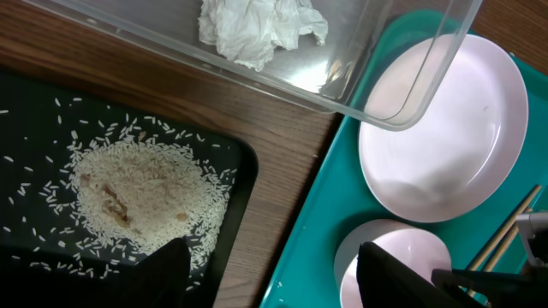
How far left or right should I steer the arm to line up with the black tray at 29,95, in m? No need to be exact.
left: 0.19m
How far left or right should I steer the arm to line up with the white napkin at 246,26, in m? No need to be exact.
left: 0.02m
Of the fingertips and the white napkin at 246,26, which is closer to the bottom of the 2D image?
the fingertips
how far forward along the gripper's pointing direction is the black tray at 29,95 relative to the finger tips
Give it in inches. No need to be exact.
6in
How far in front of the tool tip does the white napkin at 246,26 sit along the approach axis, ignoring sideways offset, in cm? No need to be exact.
15cm
